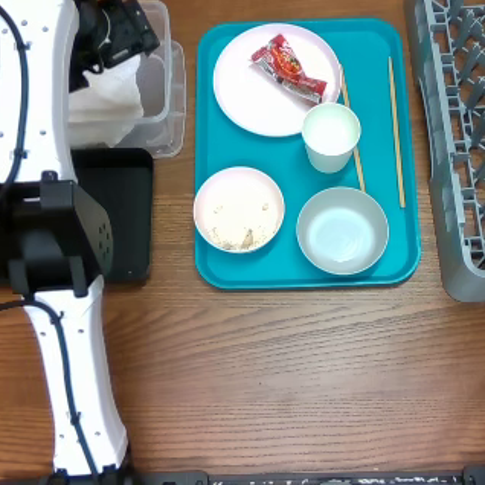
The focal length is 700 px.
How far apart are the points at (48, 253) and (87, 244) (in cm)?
4.4
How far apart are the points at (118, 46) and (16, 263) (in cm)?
29.4
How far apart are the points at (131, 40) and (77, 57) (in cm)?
6.5
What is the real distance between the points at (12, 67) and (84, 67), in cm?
20.4
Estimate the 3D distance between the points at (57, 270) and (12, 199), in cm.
7.2
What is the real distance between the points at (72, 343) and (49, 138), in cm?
19.2
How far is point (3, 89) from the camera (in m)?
0.577
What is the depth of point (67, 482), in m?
0.667
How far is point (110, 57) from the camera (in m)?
0.784
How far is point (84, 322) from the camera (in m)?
0.629
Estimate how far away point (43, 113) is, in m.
0.570
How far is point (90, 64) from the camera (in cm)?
78.0
